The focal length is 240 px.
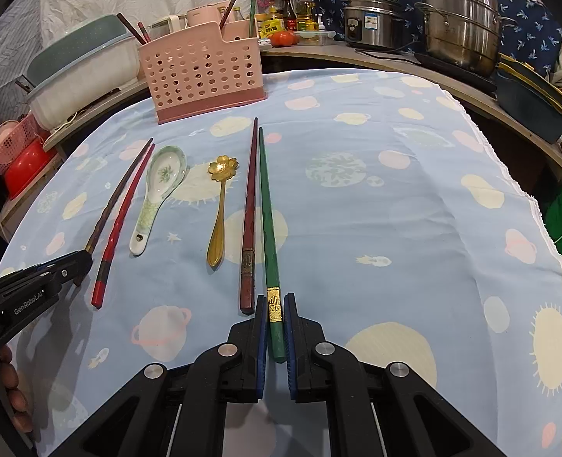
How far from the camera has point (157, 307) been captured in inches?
5.13

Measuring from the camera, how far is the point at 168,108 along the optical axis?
328 mm

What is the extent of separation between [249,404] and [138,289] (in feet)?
0.347

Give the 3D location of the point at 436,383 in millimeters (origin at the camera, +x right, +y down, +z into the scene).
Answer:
(77, 73, 80)

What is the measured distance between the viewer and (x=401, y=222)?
5.84 inches

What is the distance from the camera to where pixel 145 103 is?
0.410 meters

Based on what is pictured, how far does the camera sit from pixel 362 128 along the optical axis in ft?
0.781

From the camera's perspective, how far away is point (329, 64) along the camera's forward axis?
1.992ft

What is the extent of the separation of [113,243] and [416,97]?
42.9cm

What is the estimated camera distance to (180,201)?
195mm

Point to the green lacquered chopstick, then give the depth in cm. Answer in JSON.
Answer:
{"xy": [268, 224], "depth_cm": 16.4}

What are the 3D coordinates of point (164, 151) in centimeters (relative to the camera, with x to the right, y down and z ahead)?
(-11.4, -7.7, 21.0)

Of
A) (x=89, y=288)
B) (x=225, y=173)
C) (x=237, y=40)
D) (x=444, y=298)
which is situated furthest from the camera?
(x=237, y=40)

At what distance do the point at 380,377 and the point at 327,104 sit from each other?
312 mm

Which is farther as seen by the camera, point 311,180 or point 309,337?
point 311,180

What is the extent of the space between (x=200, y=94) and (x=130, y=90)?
38.0 cm

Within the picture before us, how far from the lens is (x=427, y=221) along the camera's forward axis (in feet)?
0.473
